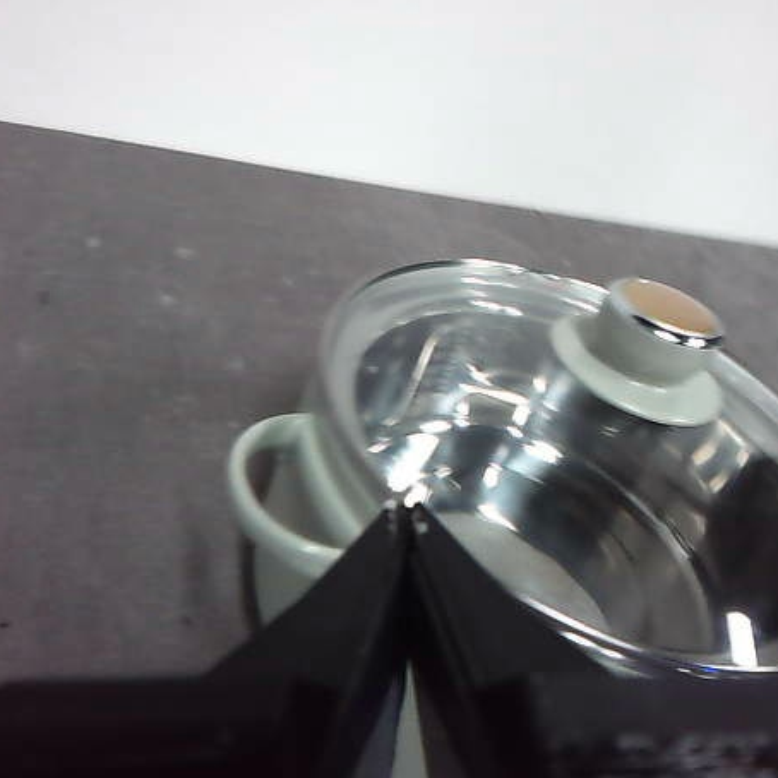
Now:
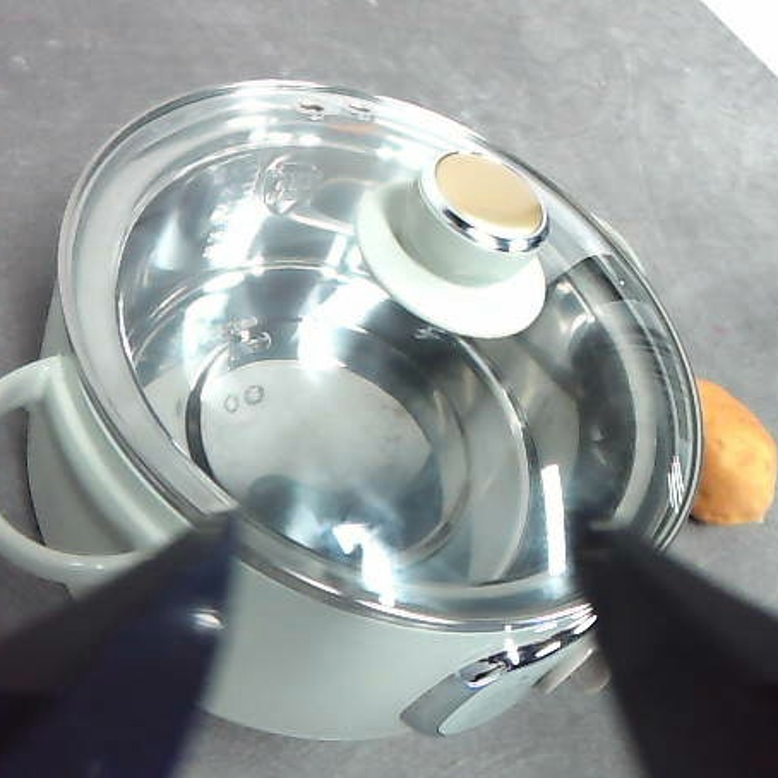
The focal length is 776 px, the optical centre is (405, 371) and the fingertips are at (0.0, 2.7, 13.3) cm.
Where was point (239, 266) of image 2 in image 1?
[447, 415]
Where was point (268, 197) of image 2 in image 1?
[475, 356]
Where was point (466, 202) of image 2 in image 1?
[650, 310]
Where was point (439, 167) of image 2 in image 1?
[626, 286]
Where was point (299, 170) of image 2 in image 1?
[502, 335]
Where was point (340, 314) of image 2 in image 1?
[522, 469]
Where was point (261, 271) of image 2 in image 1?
[463, 424]
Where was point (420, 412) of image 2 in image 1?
[586, 572]
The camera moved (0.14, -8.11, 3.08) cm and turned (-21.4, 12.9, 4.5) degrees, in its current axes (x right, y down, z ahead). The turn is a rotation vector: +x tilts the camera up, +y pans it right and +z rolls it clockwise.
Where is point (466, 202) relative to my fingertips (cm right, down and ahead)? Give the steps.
Match in image 1: (650, 310)
Lens distortion: small
Without the rotation = (650, 310) rotated by (21.4, -12.9, -4.5) degrees = (464, -10)
Disparity in y = -10 - 202 = -212 px
Pixels from centre = -10 - 371 = -381 px
Depth = (focal length * move down - pixels from centre * move ahead) / disparity = (776 * (-8.11) - (-381) * 3.08) / (-212) = (-6293.36 - (-1173.48)) / (-212) = -5119.88 / (-212) = 24.2 cm
Right of the camera = (x - centre x) * depth / focal length = (466 - 405) * 24.2 / 776 = 1.9 cm
Down from the camera = (y - centre y) * depth / focal length = (202 - 371) * 24.2 / 776 = -5.3 cm
From the fingertips = (right, down, depth) - fingertips = (1.9, -5.3, 24.2) - (0.0, 2.7, 13.3) = (1.9, -8.0, 10.9) cm
Between the fingers? no
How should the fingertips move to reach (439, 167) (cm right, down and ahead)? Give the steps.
Match in image 1: (626, 286)
Lens distortion: small
Without the rotation = (626, 286) rotated by (21.4, -12.9, -4.5) degrees = (439, -39)
Disparity in y = -39 - 167 = -206 px
Pixels from centre = -39 - 371 = -410 px
Depth = (focal length * move down - pixels from centre * move ahead) / disparity = (776 * (-8.11) - (-410) * 3.08) / (-206) = (-6293.36 - (-1262.8)) / (-206) = -5030.56 / (-206) = 24.4 cm
Right of the camera = (x - centre x) * depth / focal length = (439 - 405) * 24.4 / 776 = 1.1 cm
Down from the camera = (y - centre y) * depth / focal length = (167 - 371) * 24.4 / 776 = -6.4 cm
From the fingertips = (right, down, depth) - fingertips = (1.1, -6.4, 24.4) - (0.0, 2.7, 13.3) = (1.1, -9.1, 11.1) cm
Between the fingers? no
